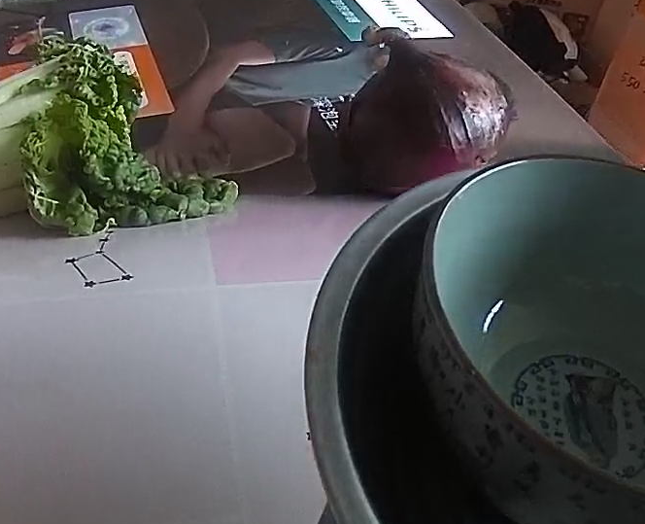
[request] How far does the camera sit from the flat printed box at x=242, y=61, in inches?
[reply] 21.1 in.
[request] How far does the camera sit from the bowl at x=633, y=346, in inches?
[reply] 7.6 in.
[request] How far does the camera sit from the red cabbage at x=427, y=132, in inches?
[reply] 15.5 in.
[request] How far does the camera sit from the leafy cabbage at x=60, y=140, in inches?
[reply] 13.7 in.
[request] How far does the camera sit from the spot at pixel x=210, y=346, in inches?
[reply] 10.7 in.
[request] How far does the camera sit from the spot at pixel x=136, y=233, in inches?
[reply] 13.3 in.
